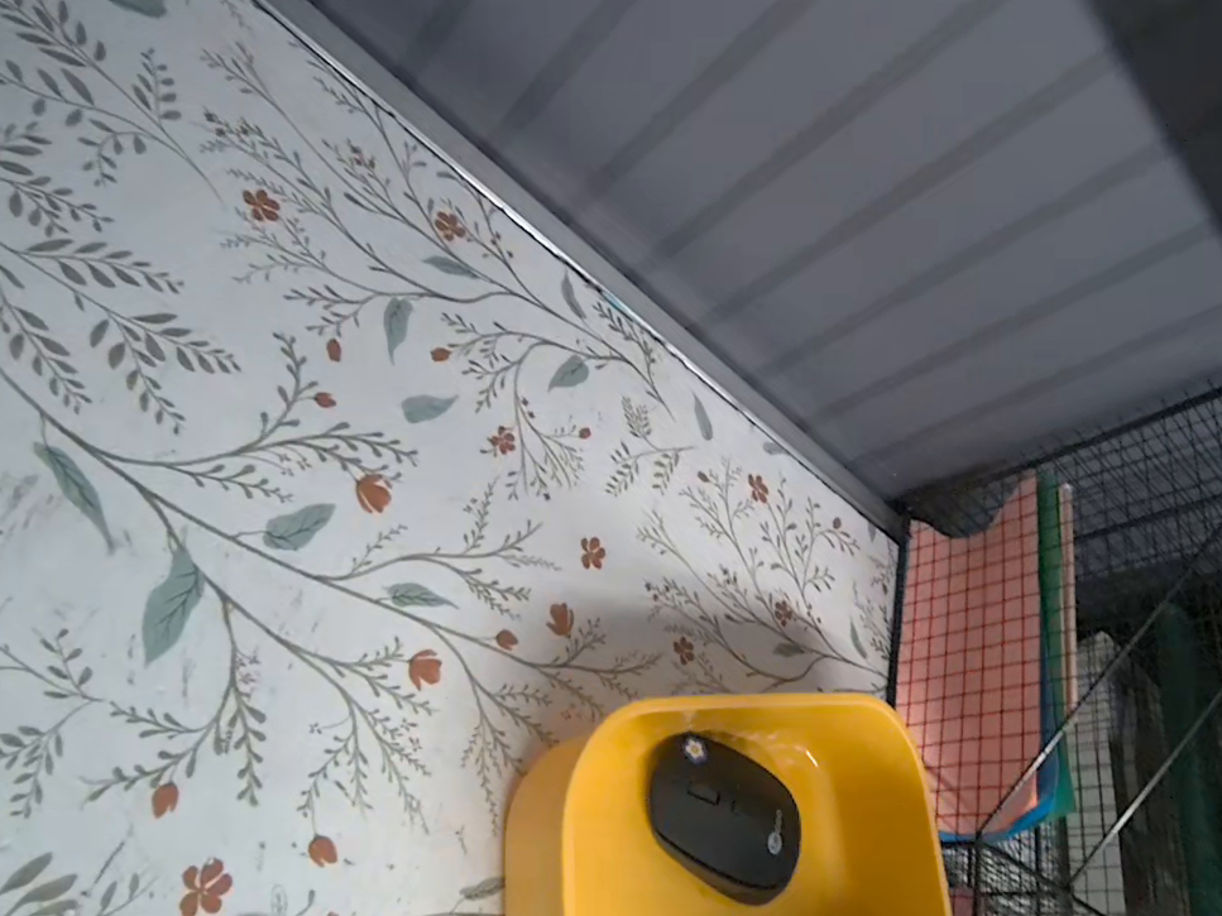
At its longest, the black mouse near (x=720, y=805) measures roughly 89 millimetres.
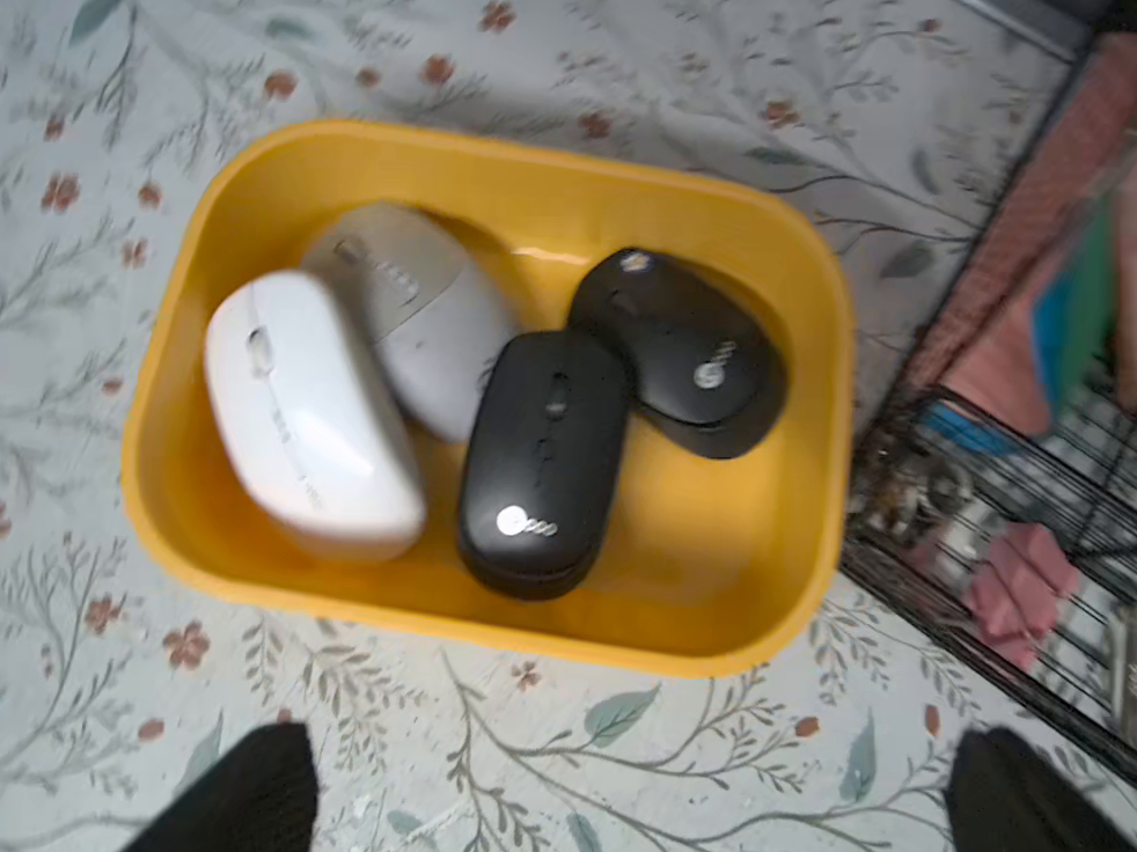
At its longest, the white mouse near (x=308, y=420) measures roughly 101 millimetres.
